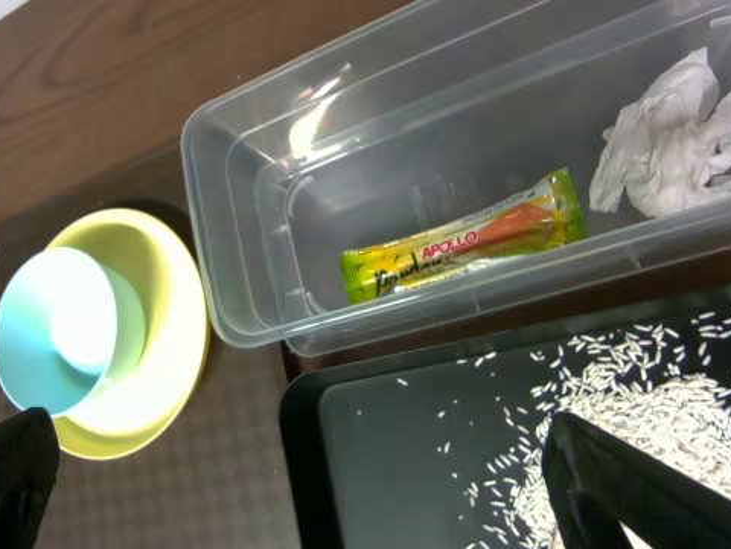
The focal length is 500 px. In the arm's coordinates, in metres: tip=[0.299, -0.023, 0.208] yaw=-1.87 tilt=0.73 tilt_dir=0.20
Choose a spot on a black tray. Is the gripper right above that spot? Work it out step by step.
Black tray: at (378, 494)
Spot straight below the gripper: (438, 398)
Gap right in the picture ≈ -0.037 m
Gap up in the picture ≈ -0.056 m
Picture right, in the arm's axes = (cos(yaw), sin(yaw)) = (cos(-1.87), sin(-1.87)) = (-0.295, -0.956)
Picture up, in the arm's axes = (-sin(yaw), cos(yaw)) = (0.956, -0.295)
Move = gap right · picture right + gap up · picture up = -0.037 · (-0.295, -0.956) + (-0.056) · (0.956, -0.295) = (-0.043, 0.052) m
Target = tip + move = (0.299, -0.023) + (-0.043, 0.052) = (0.256, 0.029) m
Distance to move = √((-0.043)² + 0.052²) = 0.067 m
Lined up (within 0.02 m)? 0.067 ≥ 0.02, so no
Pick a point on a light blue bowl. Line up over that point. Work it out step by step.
Light blue bowl: at (70, 321)
Spot straight below the gripper: (438, 398)
Gap right in the picture ≈ -0.285 m
Gap up in the picture ≈ 0.053 m
Picture right, in the arm's axes = (cos(yaw), sin(yaw)) = (cos(-1.87), sin(-1.87)) = (-0.295, -0.956)
Picture up, in the arm's axes = (-sin(yaw), cos(yaw)) = (0.956, -0.295)
Move = gap right · picture right + gap up · picture up = -0.285 · (-0.295, -0.956) + 0.053 · (0.956, -0.295) = (0.135, 0.257) m
Target = tip + move = (0.299, -0.023) + (0.135, 0.257) = (0.434, 0.234) m
Distance to move = √(0.135² + 0.257²) = 0.290 m
Lined up before the move (within 0.02 m)? 0.290 ≥ 0.02, so no
